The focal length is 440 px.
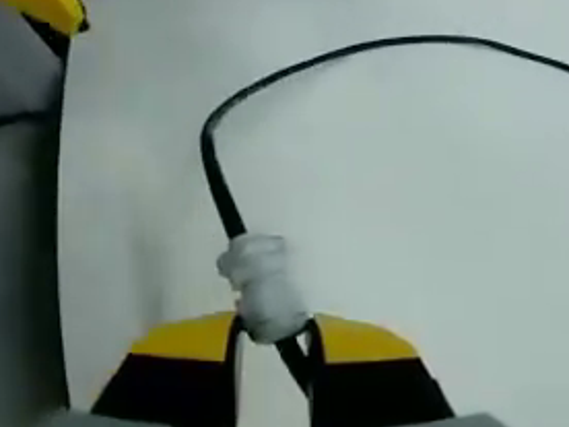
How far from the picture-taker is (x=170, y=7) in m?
0.379

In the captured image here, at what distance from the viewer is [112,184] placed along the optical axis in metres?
0.279

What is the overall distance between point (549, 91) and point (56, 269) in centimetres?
46.1

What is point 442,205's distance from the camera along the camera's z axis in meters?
0.294

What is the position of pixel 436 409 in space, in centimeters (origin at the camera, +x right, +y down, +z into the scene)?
(2.8, 3.8, 7.3)

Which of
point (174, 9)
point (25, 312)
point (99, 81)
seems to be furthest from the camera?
point (174, 9)

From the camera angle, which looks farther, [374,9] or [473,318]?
[374,9]

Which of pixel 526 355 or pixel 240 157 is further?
pixel 240 157

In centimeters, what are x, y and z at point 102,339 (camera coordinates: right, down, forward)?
(-10.3, 7.6, 22.8)

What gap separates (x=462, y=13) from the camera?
1.374 ft

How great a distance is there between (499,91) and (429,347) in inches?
9.87

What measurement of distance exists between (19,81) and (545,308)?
0.415 meters

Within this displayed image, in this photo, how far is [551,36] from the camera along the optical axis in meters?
0.421

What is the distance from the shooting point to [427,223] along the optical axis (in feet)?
0.935

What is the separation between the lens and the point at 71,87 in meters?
0.317

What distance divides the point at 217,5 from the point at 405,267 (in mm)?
300

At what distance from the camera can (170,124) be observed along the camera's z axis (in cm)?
30.8

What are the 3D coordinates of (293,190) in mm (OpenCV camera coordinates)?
(6, -15, 290)

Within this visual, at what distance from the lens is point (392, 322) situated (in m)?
0.250

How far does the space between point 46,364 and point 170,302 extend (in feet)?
0.304

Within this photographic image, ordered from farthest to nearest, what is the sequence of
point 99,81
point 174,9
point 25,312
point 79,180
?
point 174,9
point 99,81
point 79,180
point 25,312

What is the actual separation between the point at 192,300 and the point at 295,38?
0.249 m

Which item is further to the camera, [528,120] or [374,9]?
[374,9]
